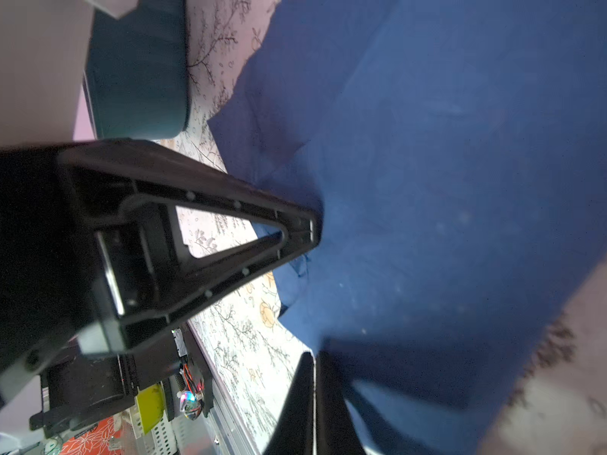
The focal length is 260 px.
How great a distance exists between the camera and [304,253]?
10.5 cm

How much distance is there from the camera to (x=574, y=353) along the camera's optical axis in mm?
53

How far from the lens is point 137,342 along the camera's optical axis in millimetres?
90

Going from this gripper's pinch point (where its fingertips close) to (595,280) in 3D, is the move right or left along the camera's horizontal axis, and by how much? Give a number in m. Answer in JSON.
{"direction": "right", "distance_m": 0.055}

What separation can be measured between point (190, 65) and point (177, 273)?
0.567 feet

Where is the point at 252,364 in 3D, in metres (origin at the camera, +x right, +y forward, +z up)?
(-0.039, 0.204, -0.100)

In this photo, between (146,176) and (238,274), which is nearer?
(146,176)

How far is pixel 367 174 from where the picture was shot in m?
0.071

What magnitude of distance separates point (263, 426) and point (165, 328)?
16.3cm

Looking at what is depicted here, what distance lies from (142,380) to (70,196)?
353 mm

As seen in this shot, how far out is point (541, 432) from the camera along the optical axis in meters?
0.060

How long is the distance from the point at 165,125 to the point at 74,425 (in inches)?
11.82

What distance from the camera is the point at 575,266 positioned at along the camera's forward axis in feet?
0.158

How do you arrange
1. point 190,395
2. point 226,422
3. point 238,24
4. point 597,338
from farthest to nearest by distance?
point 190,395, point 226,422, point 238,24, point 597,338

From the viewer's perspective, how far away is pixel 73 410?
0.278 meters

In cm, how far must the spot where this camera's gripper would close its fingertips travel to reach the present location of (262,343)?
9.7

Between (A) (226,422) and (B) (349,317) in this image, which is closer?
(B) (349,317)

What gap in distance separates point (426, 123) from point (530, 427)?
7.4cm

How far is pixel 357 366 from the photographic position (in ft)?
0.287

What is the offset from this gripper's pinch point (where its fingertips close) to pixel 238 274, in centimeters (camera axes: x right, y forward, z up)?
(-2.8, 0.6, 3.1)

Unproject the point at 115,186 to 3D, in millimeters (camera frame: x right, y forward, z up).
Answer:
(-55, 77, 11)

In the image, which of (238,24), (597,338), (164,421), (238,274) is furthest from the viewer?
(164,421)

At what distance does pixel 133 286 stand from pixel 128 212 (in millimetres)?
24

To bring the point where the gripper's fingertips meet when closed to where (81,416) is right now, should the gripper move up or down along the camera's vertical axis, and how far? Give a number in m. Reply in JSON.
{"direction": "down", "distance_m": 0.136}

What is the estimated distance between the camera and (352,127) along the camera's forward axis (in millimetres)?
72

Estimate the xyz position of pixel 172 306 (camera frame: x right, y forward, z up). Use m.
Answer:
(-0.045, 0.090, -0.025)

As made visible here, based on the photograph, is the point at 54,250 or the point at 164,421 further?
the point at 164,421
